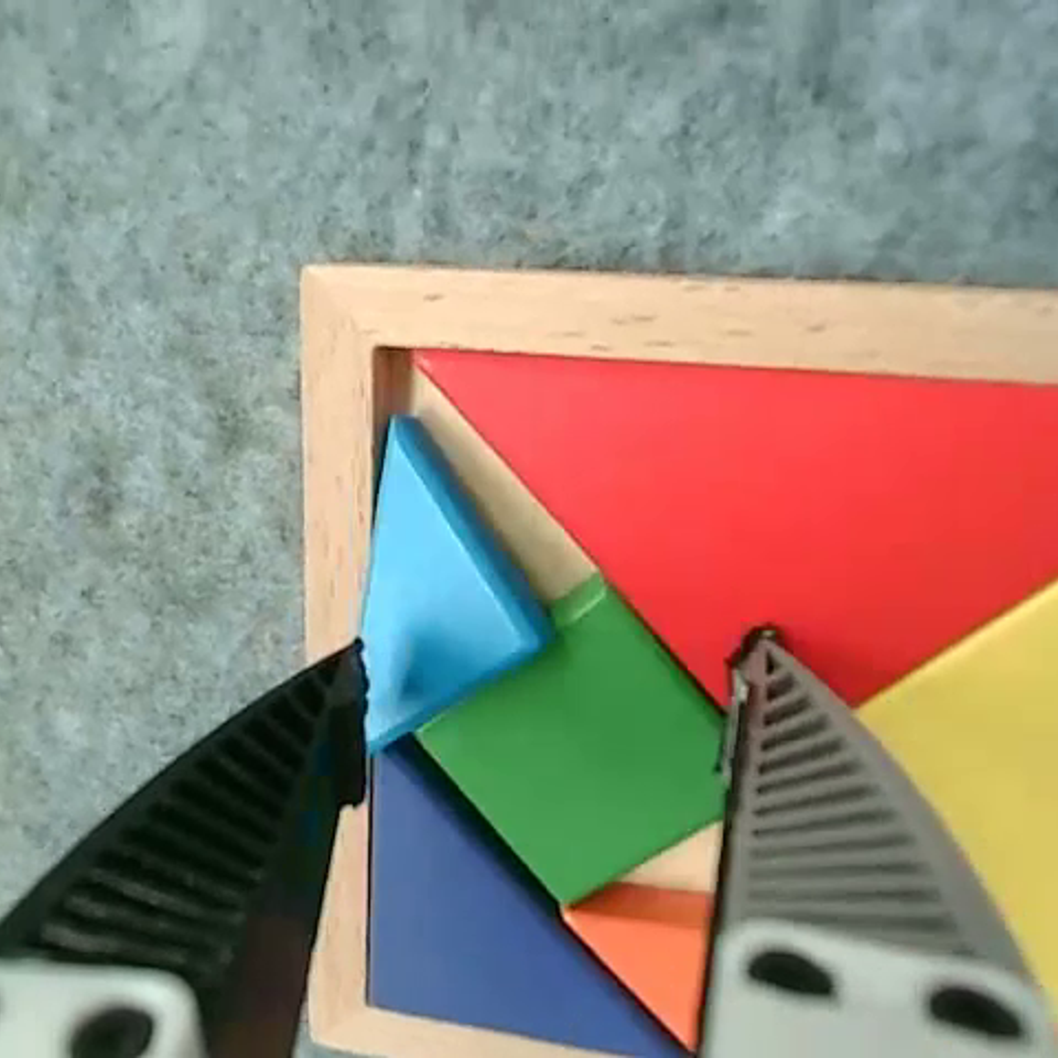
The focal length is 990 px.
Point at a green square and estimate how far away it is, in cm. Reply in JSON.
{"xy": [587, 750], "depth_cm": 13.2}
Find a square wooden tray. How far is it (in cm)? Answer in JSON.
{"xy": [366, 314], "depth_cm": 12.2}
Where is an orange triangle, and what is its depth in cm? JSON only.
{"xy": [646, 935], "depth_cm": 14.0}
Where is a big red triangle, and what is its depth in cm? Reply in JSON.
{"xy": [871, 516], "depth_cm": 11.6}
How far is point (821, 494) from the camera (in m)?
0.116
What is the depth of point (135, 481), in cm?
14.7
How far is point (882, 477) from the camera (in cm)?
11.4
